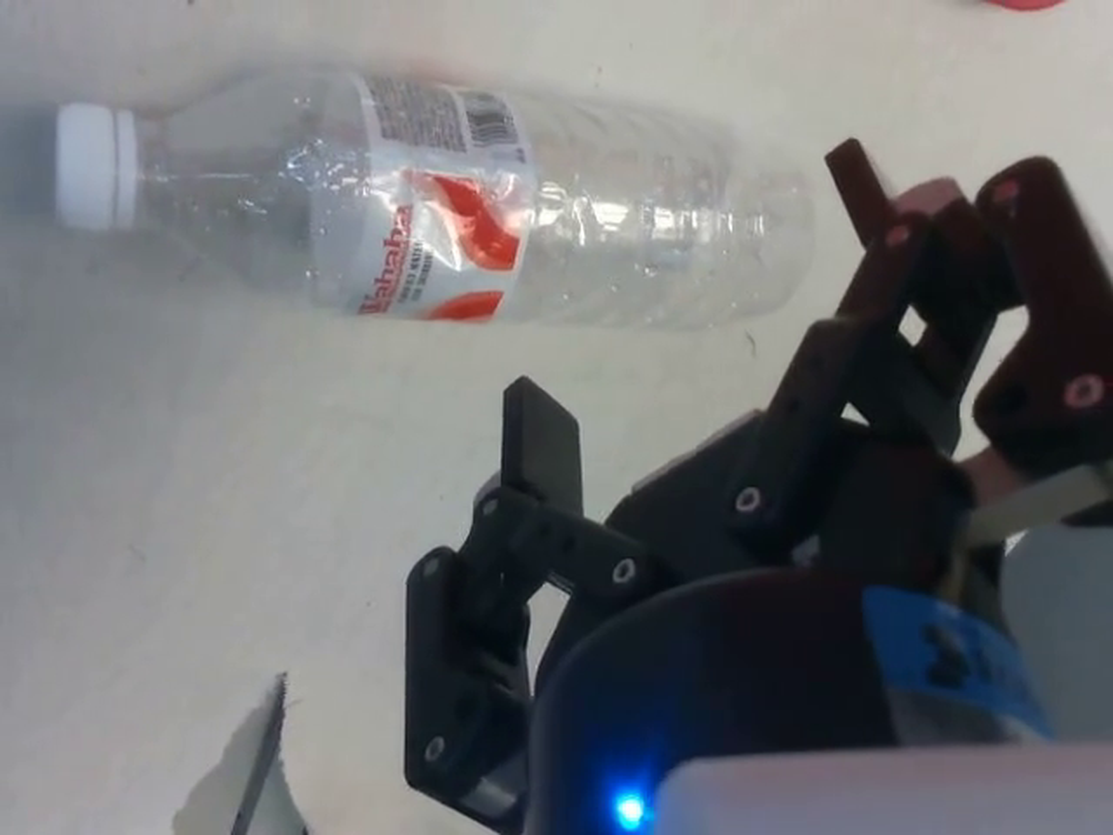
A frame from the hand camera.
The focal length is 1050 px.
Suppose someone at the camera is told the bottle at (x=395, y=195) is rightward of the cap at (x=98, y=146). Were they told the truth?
yes
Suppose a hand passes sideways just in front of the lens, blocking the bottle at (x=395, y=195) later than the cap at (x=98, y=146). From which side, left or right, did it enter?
left
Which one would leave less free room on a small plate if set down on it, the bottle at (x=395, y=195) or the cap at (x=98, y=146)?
the bottle
